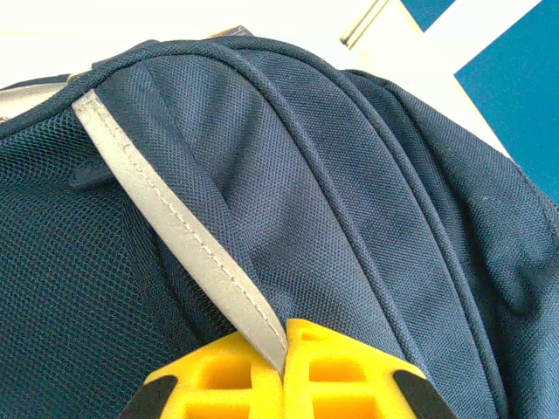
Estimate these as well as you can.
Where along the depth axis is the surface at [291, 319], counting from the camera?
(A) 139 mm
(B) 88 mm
B
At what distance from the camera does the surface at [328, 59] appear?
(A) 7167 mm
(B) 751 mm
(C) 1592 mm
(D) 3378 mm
B
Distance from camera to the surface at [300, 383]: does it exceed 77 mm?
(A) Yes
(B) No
B
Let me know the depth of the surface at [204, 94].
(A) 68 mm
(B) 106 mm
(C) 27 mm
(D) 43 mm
B
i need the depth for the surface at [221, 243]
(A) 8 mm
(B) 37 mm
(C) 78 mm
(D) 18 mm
C
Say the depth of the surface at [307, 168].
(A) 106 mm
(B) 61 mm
A
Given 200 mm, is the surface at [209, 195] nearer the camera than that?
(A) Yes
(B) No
A
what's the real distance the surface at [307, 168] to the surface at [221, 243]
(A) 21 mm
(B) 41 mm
B
